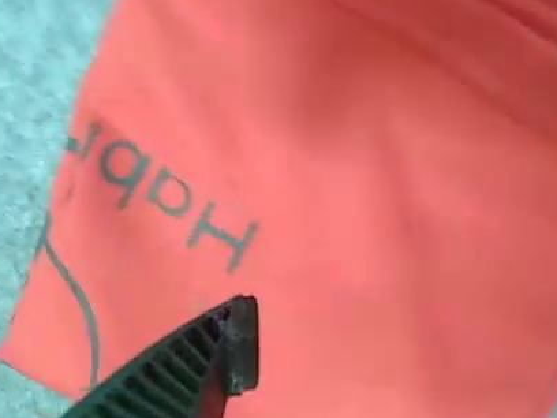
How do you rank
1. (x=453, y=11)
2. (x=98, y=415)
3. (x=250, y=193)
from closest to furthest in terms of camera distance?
(x=98, y=415), (x=453, y=11), (x=250, y=193)

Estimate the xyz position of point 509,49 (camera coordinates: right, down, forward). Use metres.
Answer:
(0.060, -0.042, 0.160)

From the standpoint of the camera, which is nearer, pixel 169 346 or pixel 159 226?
pixel 169 346

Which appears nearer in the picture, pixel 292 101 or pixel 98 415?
pixel 98 415

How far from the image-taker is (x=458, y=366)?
0.183 meters

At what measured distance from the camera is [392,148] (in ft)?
0.562

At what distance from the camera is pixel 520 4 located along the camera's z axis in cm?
15.6

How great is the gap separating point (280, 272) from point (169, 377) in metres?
0.086

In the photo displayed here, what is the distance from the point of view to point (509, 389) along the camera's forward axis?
18.3 cm

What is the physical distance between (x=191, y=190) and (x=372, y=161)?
0.054 meters

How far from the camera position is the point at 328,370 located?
191 millimetres

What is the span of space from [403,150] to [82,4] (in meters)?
0.099

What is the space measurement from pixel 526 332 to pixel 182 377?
0.114 metres

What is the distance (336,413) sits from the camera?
195 mm

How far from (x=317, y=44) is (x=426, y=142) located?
0.133 feet

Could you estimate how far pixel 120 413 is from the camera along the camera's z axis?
9.3 centimetres

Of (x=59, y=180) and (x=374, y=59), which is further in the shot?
(x=59, y=180)

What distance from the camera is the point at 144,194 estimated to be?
0.187 m

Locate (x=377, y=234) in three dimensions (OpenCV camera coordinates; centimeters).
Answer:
(2.9, 0.7, 17.7)

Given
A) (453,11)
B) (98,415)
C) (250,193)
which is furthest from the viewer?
(250,193)

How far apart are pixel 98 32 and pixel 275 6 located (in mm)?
51

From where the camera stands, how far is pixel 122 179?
18.7 centimetres

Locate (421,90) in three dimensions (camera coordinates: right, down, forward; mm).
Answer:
(39, -32, 167)
